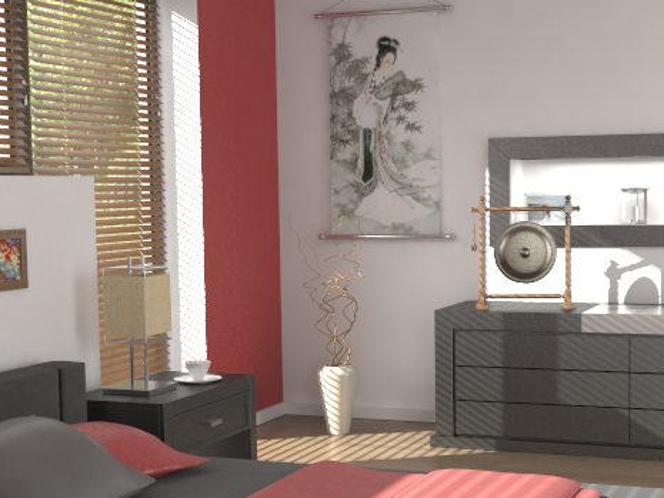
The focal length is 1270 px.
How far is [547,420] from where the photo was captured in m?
5.35

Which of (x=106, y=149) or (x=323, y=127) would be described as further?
(x=323, y=127)

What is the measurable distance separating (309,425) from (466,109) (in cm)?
170

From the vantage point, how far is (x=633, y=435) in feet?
17.1

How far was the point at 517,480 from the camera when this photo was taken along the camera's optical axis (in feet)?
11.0

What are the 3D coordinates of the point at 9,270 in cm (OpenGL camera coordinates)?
(-107, -7, -425)

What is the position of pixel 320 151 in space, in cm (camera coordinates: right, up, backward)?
(-6, 48, -631)

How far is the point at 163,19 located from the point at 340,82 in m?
0.97

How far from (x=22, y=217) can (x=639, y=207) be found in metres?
2.91

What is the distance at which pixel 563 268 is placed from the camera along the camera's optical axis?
19.2 feet

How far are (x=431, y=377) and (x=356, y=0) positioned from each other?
6.13 feet

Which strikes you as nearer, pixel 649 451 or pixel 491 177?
pixel 649 451

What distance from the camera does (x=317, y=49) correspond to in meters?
6.29

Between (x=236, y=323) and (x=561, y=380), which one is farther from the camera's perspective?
(x=236, y=323)

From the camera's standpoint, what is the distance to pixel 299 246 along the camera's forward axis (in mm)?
5982

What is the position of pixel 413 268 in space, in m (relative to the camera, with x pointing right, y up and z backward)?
(0.40, -0.10, -6.15)

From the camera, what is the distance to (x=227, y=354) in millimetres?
5901

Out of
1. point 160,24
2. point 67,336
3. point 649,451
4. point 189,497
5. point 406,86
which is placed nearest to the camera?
point 189,497

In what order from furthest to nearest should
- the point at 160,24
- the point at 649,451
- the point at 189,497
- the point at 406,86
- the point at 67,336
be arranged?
the point at 406,86 > the point at 160,24 > the point at 649,451 > the point at 67,336 > the point at 189,497

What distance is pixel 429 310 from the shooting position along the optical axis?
6131 mm

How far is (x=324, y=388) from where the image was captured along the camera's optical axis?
19.1 ft

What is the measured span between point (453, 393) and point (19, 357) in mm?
2024

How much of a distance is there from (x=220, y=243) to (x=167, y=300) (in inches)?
49.1
